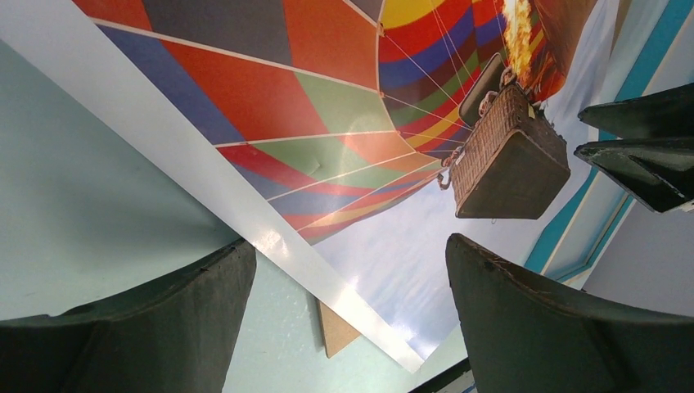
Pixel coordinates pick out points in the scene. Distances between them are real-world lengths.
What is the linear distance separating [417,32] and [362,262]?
4.86 inches

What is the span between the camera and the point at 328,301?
0.659ft

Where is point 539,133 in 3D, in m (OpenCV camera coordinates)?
(0.151, -0.050, 0.279)

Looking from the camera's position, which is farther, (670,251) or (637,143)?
(670,251)

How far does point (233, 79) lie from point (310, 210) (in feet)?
0.22

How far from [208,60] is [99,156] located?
4.2cm

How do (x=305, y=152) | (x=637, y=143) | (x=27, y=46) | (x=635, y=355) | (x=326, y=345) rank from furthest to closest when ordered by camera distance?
(x=637, y=143) → (x=326, y=345) → (x=305, y=152) → (x=27, y=46) → (x=635, y=355)

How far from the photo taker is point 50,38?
8.3 cm

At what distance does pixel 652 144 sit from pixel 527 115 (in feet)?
0.30

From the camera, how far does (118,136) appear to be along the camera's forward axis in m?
0.10

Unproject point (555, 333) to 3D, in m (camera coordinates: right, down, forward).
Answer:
(0.040, 0.027, 0.069)

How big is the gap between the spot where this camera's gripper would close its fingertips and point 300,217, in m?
0.03

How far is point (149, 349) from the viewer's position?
7.4 cm

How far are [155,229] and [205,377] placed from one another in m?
0.05

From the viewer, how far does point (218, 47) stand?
0.11 meters

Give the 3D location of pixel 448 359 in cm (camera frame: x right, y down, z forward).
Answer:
(11.6, 19.2, 41.3)

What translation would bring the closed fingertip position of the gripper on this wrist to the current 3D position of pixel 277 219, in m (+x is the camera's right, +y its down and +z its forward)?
(-0.029, -0.010, 0.001)

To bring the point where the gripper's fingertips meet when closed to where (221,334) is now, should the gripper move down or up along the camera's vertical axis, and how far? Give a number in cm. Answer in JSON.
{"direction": "down", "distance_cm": 2.6}

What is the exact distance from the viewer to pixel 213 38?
0.341 ft

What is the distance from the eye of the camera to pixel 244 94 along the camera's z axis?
118 millimetres

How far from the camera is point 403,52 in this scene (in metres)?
0.15

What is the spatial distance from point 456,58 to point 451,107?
0.084 feet

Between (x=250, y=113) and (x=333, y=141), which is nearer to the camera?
(x=250, y=113)

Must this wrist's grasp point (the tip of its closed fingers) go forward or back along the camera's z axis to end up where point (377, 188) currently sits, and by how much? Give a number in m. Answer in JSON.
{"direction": "forward", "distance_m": 0.034}

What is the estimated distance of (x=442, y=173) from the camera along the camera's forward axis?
215 millimetres

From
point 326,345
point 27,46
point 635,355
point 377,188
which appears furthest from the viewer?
point 326,345
